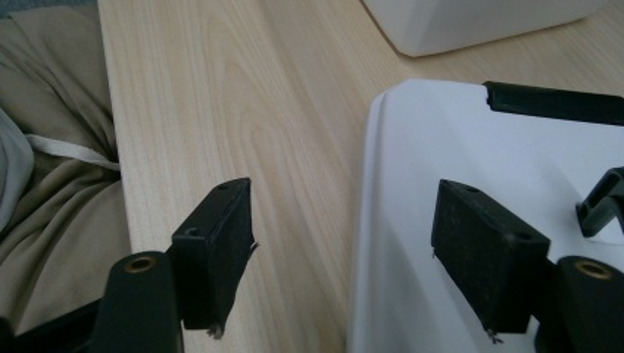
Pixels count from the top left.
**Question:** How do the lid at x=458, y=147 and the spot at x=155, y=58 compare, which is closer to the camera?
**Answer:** the lid at x=458, y=147

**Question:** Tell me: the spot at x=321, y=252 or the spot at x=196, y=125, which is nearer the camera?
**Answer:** the spot at x=321, y=252

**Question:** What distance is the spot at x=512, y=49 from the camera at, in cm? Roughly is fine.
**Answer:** 21 cm

